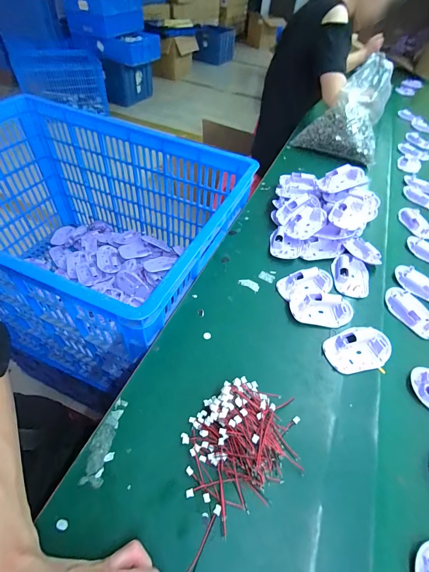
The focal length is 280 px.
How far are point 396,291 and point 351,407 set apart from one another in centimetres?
23.4

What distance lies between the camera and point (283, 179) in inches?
25.98

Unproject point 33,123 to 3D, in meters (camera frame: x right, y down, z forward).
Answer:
(-0.480, -0.429, 0.742)

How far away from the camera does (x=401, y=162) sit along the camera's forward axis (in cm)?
78.5

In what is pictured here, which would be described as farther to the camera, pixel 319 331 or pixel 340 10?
pixel 340 10

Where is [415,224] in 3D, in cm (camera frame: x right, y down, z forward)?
(43.2, -13.2, 60.1)

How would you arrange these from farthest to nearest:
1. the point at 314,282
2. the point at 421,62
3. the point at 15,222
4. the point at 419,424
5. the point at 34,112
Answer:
the point at 421,62 → the point at 15,222 → the point at 34,112 → the point at 314,282 → the point at 419,424

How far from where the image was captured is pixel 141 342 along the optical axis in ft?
1.353

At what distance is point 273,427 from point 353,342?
0.582 feet

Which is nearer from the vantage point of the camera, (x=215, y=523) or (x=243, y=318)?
(x=215, y=523)

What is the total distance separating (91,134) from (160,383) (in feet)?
2.259

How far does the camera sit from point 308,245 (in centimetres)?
52.9

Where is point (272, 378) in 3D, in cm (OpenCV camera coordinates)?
(7.6, 12.3, 37.0)

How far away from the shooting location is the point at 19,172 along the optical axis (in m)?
0.776

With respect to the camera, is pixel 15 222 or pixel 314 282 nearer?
pixel 314 282

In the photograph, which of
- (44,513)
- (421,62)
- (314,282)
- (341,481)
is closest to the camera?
(44,513)

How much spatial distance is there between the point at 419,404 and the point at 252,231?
38.5cm

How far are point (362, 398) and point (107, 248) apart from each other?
745 mm

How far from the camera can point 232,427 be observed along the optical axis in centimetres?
30.4

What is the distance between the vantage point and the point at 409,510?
0.290m

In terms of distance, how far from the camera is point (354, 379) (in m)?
0.374

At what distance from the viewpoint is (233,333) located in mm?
416

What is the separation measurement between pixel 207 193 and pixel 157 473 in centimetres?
59.8
